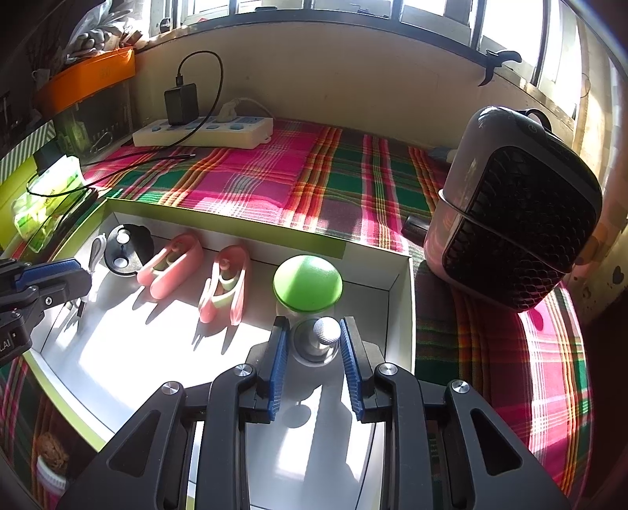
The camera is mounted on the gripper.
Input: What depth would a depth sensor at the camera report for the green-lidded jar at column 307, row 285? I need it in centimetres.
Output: 11.6
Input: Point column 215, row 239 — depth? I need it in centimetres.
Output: 15.1
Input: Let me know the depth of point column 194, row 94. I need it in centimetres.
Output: 28.5
